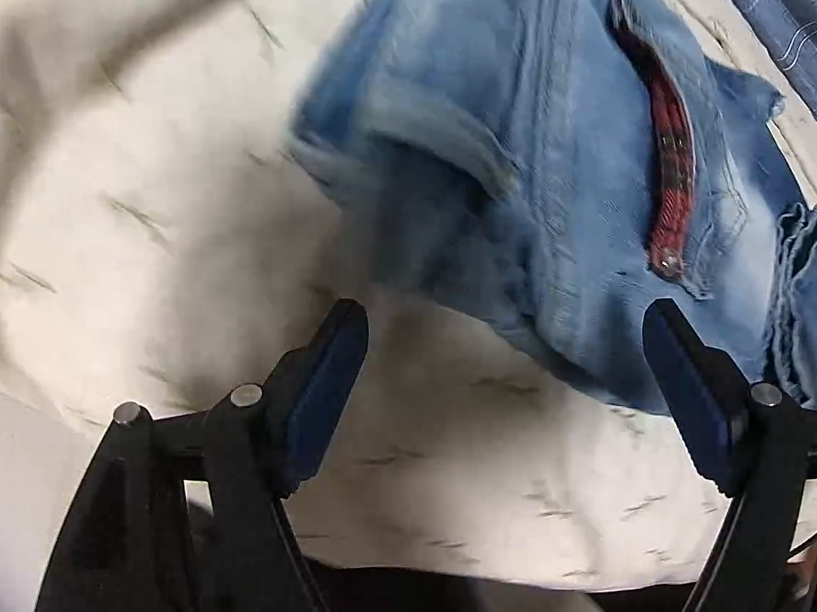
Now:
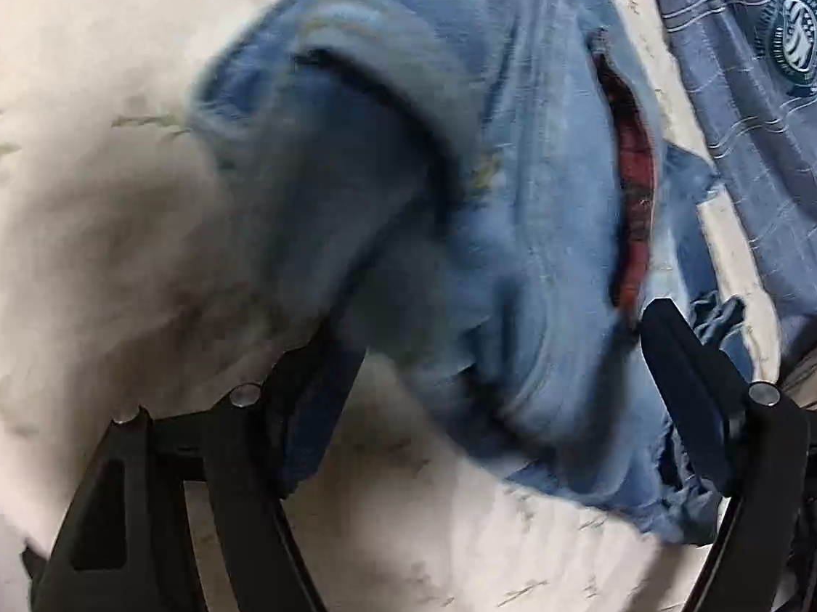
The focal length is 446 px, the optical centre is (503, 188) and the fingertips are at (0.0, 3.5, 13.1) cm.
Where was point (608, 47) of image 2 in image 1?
[627, 10]
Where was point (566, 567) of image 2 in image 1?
[680, 482]
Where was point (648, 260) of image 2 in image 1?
[693, 197]
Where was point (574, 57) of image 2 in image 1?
[584, 36]
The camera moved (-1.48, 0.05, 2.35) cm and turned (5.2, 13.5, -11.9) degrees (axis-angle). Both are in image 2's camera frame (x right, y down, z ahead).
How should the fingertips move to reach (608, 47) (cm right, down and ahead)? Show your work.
Match in image 1: (627, 10)
Lens distortion: too large to triangulate
Estimated depth ≈ 15.3 cm
Right of the camera ≈ 3.8 cm
Down from the camera ≈ -5.1 cm
Offset = (right, down, depth) − fingertips = (3.8, -5.1, 15.3) − (0.0, 3.5, 13.1) = (3.8, -8.6, 2.2) cm
Between the fingers? no
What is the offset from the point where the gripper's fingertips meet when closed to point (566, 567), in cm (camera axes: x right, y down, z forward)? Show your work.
Match in image 1: (680, 482)
Lens distortion: too large to triangulate
Estimated depth ≈ 14.3 cm
Right of the camera ≈ 2.8 cm
Down from the camera ≈ 16.9 cm
Offset = (right, down, depth) − fingertips = (2.8, 16.9, 14.3) − (0.0, 3.5, 13.1) = (2.8, 13.4, 1.2) cm
Between the fingers? no
